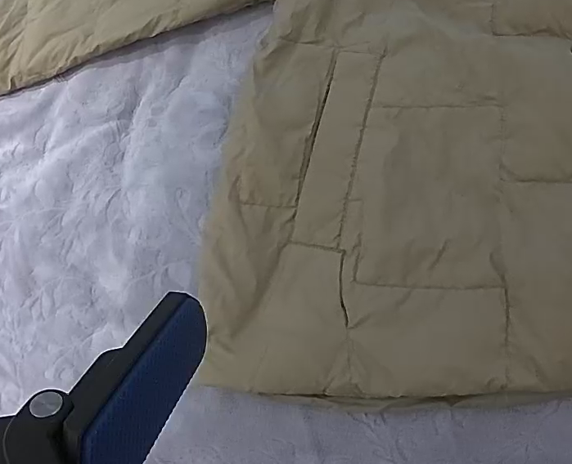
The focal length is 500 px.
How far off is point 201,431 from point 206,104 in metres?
0.27

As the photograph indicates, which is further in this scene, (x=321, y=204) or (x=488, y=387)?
(x=321, y=204)

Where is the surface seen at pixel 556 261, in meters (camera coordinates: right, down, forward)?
(0.167, 0.023, 0.286)

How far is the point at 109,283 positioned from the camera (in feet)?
1.37

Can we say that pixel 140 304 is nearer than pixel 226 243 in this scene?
No

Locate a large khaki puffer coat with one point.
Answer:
(539, 84)

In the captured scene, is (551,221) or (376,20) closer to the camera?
(551,221)

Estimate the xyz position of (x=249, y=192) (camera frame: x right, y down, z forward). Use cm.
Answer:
(-2.6, -2.7, 35.7)

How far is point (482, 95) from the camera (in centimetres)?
32.7

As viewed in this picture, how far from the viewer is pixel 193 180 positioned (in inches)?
16.19

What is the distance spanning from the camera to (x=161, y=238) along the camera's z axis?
16.10 inches

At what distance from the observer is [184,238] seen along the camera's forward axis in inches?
15.87

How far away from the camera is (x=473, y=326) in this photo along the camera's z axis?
11.67 inches

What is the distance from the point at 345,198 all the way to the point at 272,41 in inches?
5.52

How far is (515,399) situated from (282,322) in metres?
0.16

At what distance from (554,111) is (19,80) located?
0.52 meters

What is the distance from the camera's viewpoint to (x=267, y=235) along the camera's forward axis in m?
0.35

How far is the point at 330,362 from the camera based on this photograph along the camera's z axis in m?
0.31

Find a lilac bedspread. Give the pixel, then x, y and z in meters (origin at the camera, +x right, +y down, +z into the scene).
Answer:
(24, 215), at (-0.263, -0.006, 0.456)
